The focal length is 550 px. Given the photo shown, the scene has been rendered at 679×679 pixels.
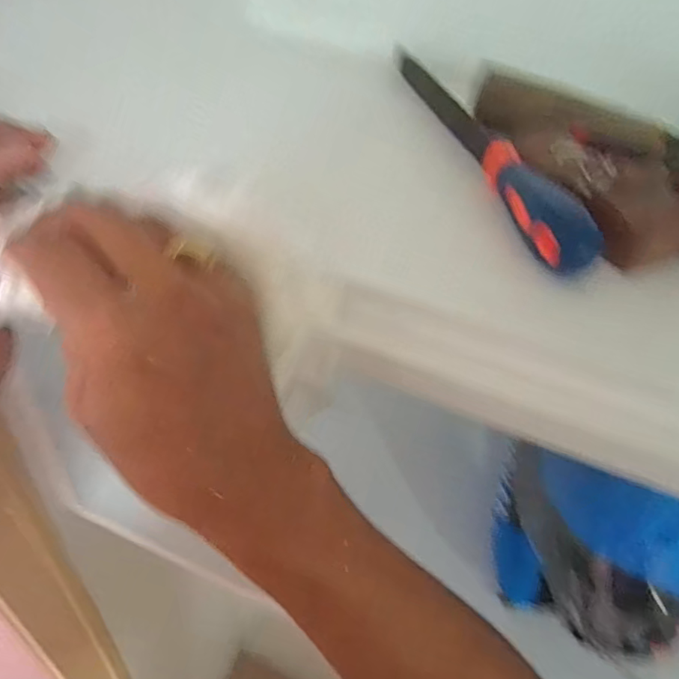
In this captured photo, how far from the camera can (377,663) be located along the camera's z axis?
0.240m

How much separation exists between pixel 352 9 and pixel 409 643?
20.91 inches

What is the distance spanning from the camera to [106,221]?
0.675 ft

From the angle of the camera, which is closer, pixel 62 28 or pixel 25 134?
pixel 25 134

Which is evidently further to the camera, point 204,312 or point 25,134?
point 25,134

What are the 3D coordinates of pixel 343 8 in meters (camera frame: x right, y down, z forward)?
(0.004, -0.312, 0.528)

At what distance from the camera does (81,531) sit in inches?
47.92

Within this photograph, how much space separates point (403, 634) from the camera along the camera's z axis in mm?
238

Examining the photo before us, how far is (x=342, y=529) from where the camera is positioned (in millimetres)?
233

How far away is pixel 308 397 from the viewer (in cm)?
27.4

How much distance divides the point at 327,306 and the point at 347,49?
389 mm

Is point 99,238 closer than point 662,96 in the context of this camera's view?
Yes

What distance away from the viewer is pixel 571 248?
0.868 feet

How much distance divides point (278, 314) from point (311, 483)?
0.255ft

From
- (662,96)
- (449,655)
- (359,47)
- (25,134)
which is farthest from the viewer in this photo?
(662,96)

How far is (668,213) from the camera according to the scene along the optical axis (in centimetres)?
28.5

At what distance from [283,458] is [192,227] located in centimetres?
11.1

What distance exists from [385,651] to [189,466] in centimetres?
12.3

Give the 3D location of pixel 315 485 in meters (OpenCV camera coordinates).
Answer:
(-0.010, 0.062, 0.231)

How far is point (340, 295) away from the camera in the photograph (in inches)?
10.26

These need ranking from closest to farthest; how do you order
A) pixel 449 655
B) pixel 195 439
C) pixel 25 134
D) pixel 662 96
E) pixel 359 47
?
pixel 195 439 < pixel 449 655 < pixel 25 134 < pixel 359 47 < pixel 662 96

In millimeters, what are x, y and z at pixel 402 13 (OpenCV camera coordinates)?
(60, -312, 536)

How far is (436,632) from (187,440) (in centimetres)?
14.4
